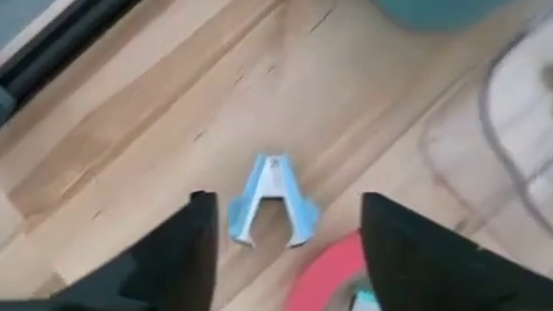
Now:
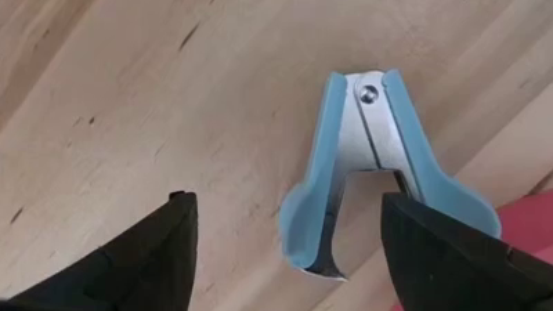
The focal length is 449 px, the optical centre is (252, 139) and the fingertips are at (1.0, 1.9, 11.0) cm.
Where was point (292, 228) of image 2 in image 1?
[233, 217]
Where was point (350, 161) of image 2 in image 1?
[263, 192]
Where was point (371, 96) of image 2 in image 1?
[275, 164]
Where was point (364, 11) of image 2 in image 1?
[277, 131]
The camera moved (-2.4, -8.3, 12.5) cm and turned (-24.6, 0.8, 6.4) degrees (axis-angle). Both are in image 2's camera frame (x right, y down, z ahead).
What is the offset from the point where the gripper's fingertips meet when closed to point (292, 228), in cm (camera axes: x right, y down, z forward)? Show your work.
Same point in image 1: (233, 217)
Lens distortion: small
With the camera's turn undone = (233, 217) rotated by (24.6, -0.8, -6.4) degrees = (224, 23)
Shift in y = 23 - 228 = -205 px
Pixels from centre = 23 - 139 = -116 px
Depth = (focal length * move down - pixels from centre * move ahead) / shift = (449 * (-8.3) - (-116) * 12.5) / (-205) = (-3726.7 - (-1450)) / (-205) = -2276.7 / (-205) = 11.1 cm
Right of the camera = (x - centre x) * depth / focal length = (292 - 252) * 11.1 / 449 = 1.0 cm
Down from the camera = (y - centre y) * depth / focal length = (228 - 139) * 11.1 / 449 = 2.2 cm
From the fingertips = (right, down, depth) - fingertips = (1.0, 2.2, 11.1) - (1.0, 1.9, 11.0) = (0.0, 0.3, 0.1) cm
Between the fingers? yes
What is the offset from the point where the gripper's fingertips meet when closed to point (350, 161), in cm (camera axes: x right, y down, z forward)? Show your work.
Same point in image 1: (263, 192)
Lens distortion: small
With the camera's turn undone = (263, 192) rotated by (24.6, -0.8, -6.4) degrees = (252, -7)
Shift in y = -7 - 161 = -168 px
Pixels from centre = -7 - 139 = -146 px
Depth = (focal length * move down - pixels from centre * move ahead) / shift = (449 * (-8.3) - (-146) * 12.5) / (-168) = (-3726.7 - (-1825)) / (-168) = -1901.7 / (-168) = 11.3 cm
Right of the camera = (x - centre x) * depth / focal length = (350 - 252) * 11.3 / 449 = 2.5 cm
Down from the camera = (y - centre y) * depth / focal length = (161 - 139) * 11.3 / 449 = 0.6 cm
From the fingertips = (right, down, depth) - fingertips = (2.5, 0.6, 11.3) - (1.0, 1.9, 11.0) = (1.5, -1.3, 0.3) cm
Between the fingers? maybe
